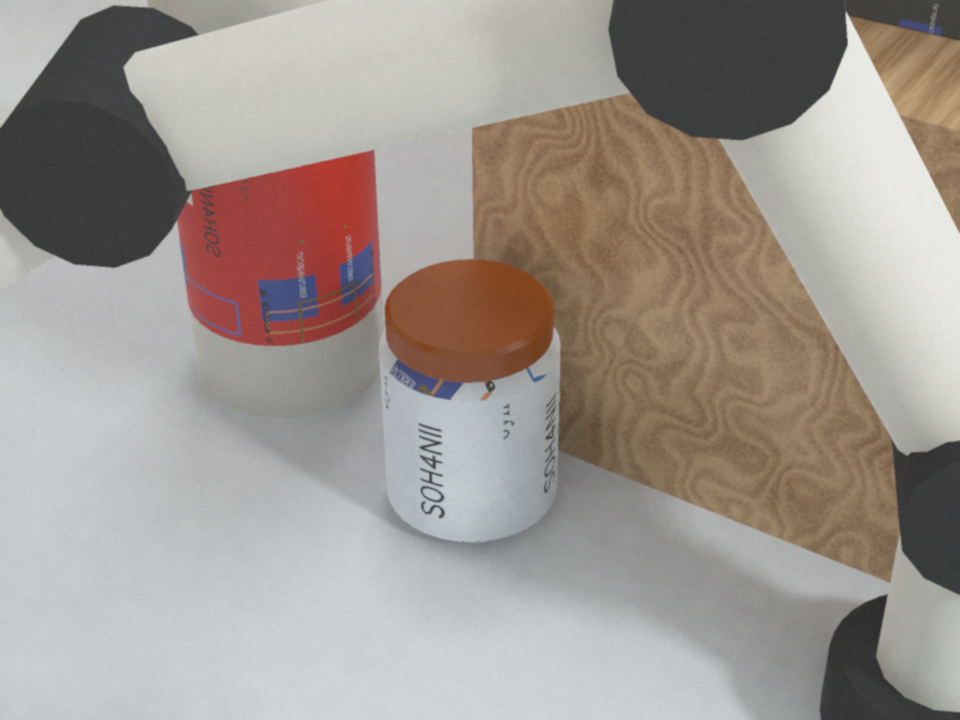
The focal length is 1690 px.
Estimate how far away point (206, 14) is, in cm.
64.5
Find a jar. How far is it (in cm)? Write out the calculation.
Position in the image: (470, 400)
Edge pixels: (470, 259), (470, 542)
Span in pixels = 542 − 259 = 283 px
Real span ≈ 11.4 cm
Depth = focal length × real span ÷ span in pixels = 1690 × 11.4 ÷ 283 = 68.1 cm
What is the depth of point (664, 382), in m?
0.685
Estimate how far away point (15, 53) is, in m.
1.049
